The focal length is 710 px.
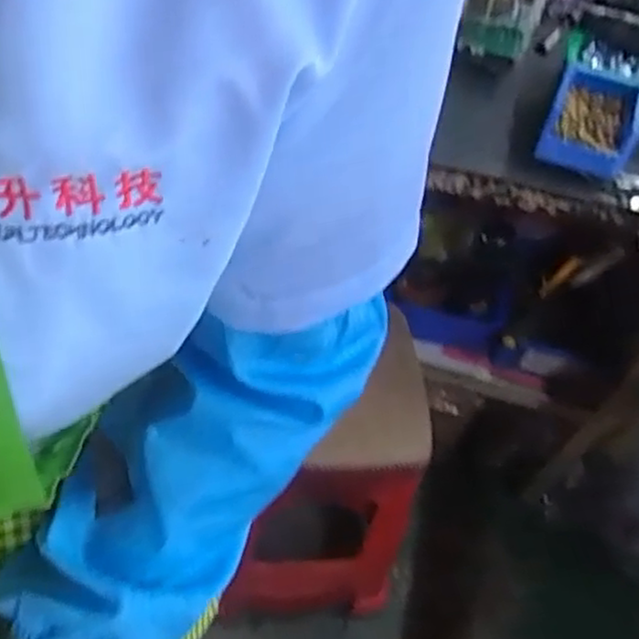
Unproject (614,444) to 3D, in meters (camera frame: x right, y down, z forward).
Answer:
(0.516, 0.230, 1.340)

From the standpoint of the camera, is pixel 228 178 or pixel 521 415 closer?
pixel 228 178

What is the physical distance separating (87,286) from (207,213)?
3.8 centimetres

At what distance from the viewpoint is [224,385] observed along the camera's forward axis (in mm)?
333

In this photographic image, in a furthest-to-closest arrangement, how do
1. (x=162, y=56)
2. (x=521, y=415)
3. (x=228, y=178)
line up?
(x=521, y=415), (x=228, y=178), (x=162, y=56)

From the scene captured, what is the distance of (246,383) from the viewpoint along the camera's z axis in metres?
0.331

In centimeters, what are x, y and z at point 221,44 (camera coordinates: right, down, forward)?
(-2.3, -6.2, 16.3)

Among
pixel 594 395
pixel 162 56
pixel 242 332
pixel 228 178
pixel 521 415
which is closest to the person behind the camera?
pixel 162 56

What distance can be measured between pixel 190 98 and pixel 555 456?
137.3 centimetres

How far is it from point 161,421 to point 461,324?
992 millimetres

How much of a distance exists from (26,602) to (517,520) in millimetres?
1303

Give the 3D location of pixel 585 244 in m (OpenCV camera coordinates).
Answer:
(0.452, -0.125, 1.324)

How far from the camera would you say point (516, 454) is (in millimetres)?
1465

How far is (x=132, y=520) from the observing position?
347mm

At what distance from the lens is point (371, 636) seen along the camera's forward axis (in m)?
1.245

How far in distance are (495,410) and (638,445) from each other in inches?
10.20

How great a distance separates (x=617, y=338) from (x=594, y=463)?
25.3cm

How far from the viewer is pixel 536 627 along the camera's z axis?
1352 millimetres

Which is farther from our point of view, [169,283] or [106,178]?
[169,283]

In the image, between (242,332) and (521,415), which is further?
(521,415)

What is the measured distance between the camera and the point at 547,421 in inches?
54.67

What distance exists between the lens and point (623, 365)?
125.9 cm

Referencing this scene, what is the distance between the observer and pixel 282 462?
0.354m
